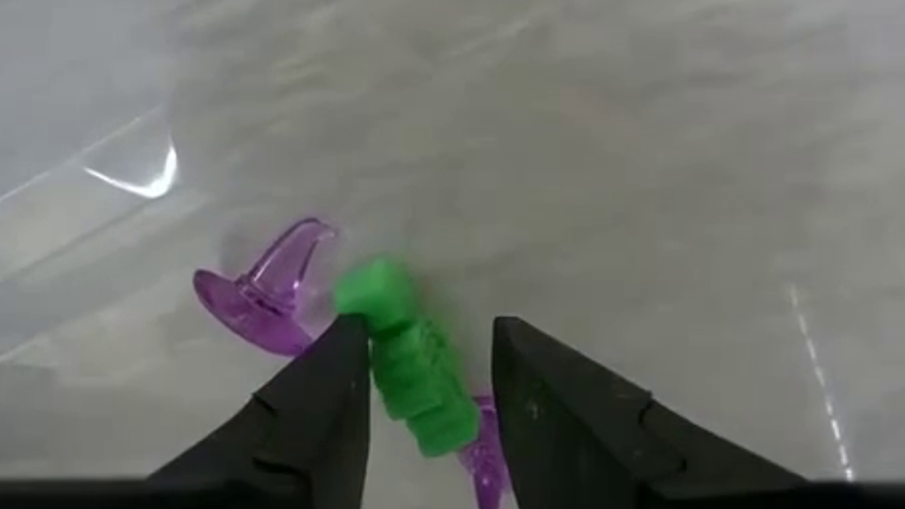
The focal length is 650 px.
Question: Is the purple witch-hat trinket at (265, 289) inside 6.1 cm of the manipulator's finger tips? Yes or no?
Answer: yes

Question: Is the green trinket at (403, 367) inside 2 cm of the manipulator's finger tips? Yes or no?
Answer: yes

